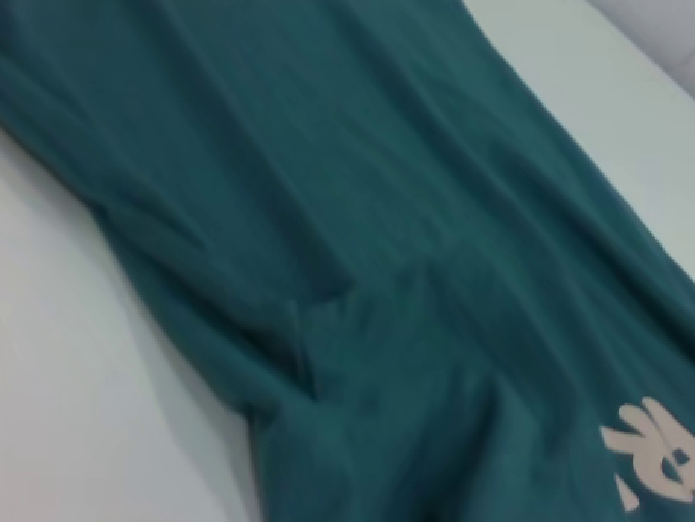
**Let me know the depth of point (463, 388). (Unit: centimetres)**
37.6 centimetres.

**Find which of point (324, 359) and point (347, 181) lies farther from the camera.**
Point (347, 181).

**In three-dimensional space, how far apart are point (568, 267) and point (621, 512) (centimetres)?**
17.1 centimetres.

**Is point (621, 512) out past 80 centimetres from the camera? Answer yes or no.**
No.

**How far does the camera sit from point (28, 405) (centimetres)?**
26.3 centimetres.

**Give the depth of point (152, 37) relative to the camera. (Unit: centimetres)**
47.8 centimetres.

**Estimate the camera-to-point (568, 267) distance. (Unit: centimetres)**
50.9 centimetres.

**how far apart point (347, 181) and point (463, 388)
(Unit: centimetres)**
13.8 centimetres.

